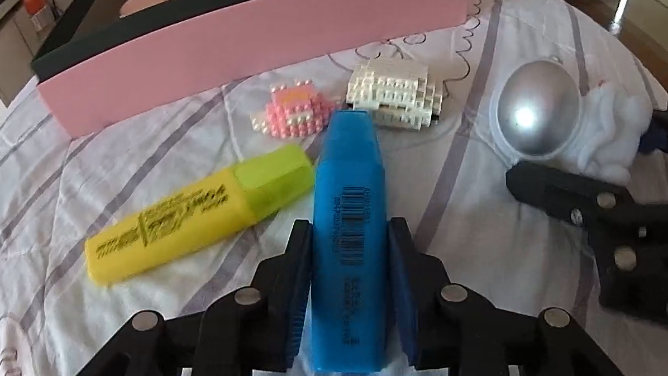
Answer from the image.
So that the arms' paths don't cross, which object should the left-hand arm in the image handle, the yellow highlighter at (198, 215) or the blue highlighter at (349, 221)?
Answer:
the yellow highlighter
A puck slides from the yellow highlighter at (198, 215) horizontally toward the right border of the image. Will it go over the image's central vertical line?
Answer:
yes
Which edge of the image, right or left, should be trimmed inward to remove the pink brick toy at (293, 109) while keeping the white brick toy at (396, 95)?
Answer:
left
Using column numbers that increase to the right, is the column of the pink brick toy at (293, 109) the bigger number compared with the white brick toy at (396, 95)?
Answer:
no
